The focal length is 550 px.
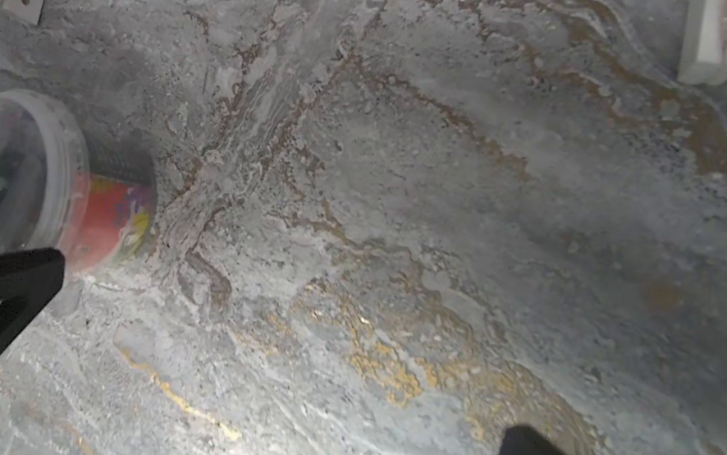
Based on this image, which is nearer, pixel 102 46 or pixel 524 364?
pixel 524 364

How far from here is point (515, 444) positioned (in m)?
0.10

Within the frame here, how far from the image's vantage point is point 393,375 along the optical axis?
0.20m

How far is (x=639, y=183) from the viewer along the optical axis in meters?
0.19

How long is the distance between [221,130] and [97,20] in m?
0.09

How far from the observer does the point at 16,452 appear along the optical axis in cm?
24.2

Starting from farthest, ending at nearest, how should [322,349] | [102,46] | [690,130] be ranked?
[102,46], [322,349], [690,130]

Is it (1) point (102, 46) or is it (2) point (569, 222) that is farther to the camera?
(1) point (102, 46)

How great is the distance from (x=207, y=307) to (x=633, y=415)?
0.466 ft

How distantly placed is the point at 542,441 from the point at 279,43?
0.550 feet

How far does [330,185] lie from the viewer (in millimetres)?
210

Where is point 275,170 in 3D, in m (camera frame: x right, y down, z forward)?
(-0.036, -0.021, 0.216)

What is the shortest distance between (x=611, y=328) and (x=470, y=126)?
0.07m

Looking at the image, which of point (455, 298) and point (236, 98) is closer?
point (455, 298)

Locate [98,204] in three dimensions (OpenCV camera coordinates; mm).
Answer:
(-102, -8, 196)

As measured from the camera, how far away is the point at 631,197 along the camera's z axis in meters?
0.19

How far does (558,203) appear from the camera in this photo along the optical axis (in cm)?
19.2

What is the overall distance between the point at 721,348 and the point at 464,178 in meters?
0.08

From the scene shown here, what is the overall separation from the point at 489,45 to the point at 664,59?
0.161 feet

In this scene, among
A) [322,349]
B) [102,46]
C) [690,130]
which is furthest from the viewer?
[102,46]

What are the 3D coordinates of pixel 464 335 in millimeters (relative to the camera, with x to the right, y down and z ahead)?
(30, 31, 197)

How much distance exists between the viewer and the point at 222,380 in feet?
0.71

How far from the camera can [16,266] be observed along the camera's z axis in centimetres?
15.9
